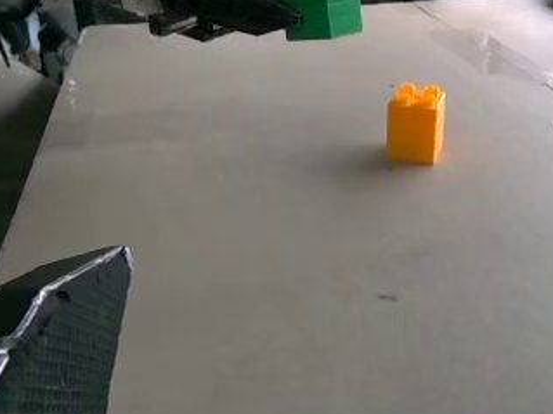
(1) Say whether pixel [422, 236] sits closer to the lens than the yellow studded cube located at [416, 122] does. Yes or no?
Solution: yes
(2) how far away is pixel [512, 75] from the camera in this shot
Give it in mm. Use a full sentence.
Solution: Pixel [512, 75] appears at a camera distance of 544 millimetres.
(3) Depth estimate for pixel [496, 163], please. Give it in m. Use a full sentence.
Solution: In camera coordinates, pixel [496, 163] has a depth of 0.405 metres.
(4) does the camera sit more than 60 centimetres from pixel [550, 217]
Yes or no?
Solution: no
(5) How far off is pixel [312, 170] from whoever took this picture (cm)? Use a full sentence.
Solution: Along the camera's viewing axis, pixel [312, 170] is 41.5 centimetres out.
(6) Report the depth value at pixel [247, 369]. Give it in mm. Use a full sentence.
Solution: In this image, the depth of pixel [247, 369] is roughly 267 millimetres.
